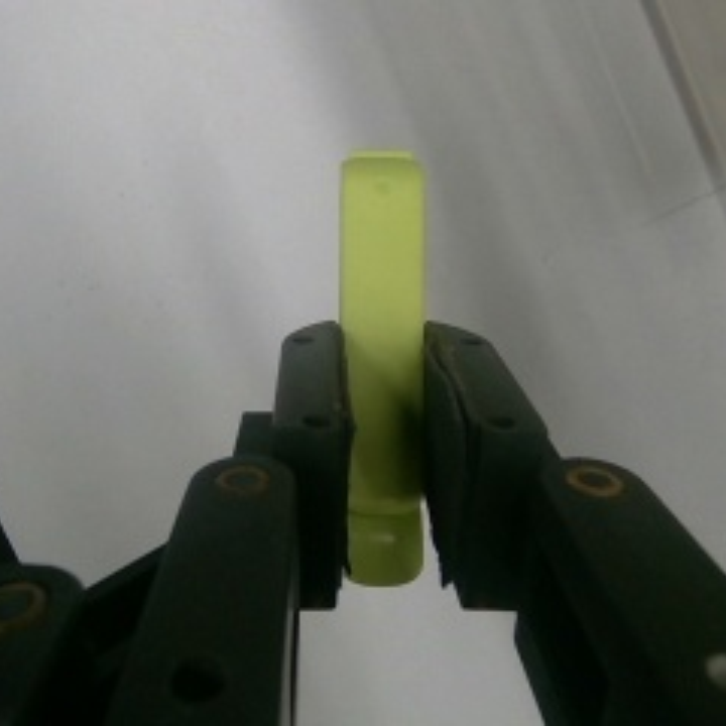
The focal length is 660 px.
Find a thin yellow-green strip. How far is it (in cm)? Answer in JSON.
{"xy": [382, 304], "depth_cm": 8.9}
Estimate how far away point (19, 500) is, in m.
0.20
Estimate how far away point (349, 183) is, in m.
0.09
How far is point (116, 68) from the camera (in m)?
0.19
